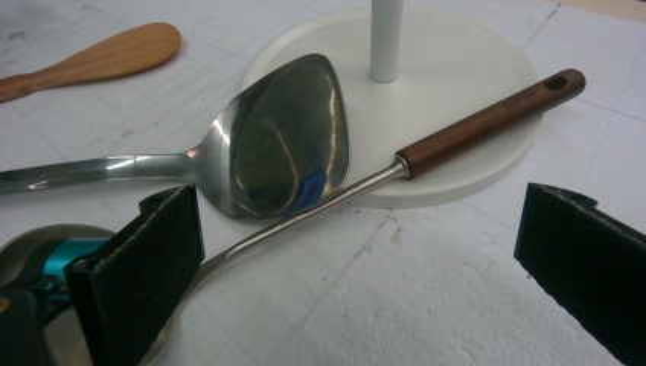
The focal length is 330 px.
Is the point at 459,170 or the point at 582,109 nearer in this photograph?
the point at 459,170

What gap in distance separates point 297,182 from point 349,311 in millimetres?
69

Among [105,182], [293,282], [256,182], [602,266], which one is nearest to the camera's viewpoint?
[602,266]

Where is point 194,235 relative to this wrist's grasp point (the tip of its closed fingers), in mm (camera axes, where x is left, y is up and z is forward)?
(44, -8, -22)

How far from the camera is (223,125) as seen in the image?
19.5cm

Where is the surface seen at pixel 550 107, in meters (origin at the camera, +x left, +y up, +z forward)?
(-0.128, 0.042, 0.186)

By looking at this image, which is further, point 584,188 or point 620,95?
point 620,95

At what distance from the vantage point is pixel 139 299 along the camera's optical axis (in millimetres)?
66

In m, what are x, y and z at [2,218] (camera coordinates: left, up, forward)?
(0.193, -0.022, 0.198)

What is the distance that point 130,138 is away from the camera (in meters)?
0.23

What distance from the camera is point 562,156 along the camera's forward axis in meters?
0.19

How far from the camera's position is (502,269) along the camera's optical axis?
15.6 centimetres

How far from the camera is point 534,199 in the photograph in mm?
80

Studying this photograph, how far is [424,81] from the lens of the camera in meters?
0.23

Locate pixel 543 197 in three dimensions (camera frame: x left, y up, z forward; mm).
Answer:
(-51, -4, 77)

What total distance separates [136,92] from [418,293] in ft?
0.85

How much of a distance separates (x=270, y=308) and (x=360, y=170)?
0.09 meters

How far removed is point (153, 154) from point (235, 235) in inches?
3.31

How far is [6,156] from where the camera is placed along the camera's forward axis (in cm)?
23.1

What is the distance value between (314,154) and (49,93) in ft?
0.82

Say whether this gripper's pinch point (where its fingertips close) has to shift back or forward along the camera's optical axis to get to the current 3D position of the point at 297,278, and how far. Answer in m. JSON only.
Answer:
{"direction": "forward", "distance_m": 0.049}

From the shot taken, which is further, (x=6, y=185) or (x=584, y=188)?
(x=6, y=185)

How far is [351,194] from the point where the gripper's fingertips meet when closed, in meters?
0.06

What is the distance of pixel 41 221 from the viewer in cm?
19.4

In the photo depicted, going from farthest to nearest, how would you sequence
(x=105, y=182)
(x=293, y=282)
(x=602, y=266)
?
(x=105, y=182) > (x=293, y=282) > (x=602, y=266)

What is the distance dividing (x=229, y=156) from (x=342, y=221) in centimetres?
7.4

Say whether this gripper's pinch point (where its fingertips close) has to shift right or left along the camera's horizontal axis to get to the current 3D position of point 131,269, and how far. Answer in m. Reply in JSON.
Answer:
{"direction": "left", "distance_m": 0.046}
